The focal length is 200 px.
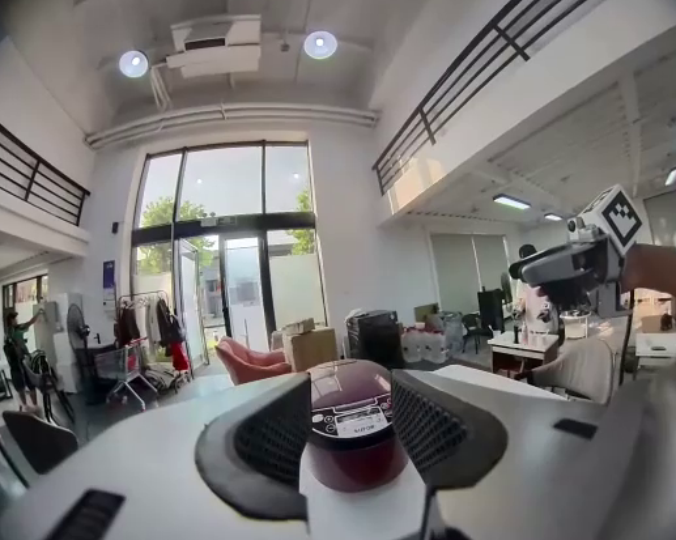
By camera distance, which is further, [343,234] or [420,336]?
[343,234]

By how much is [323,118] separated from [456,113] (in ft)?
9.101

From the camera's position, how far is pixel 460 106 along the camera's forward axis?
1.758 m

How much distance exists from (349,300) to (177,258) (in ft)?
10.322

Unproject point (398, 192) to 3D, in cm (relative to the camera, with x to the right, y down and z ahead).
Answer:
(97.0, -127.2, 302.9)

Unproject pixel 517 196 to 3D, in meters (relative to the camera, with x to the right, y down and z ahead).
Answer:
(3.517, -1.500, 2.936)

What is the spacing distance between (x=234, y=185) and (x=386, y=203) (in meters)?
2.919

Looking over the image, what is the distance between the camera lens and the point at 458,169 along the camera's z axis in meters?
1.921

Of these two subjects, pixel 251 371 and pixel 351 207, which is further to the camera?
pixel 351 207

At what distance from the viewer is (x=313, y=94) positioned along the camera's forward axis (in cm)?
355.3

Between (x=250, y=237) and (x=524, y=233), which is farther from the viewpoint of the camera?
(x=524, y=233)

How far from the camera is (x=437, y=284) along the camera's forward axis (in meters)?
3.973

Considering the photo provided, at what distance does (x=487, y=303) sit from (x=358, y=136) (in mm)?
4764

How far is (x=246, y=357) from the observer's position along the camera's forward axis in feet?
6.623

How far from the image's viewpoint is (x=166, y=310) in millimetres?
2481

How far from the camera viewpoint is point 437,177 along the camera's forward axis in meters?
2.182

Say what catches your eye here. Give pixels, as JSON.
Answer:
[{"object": "cooker", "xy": [353, 428]}]

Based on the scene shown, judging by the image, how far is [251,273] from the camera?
3323 mm
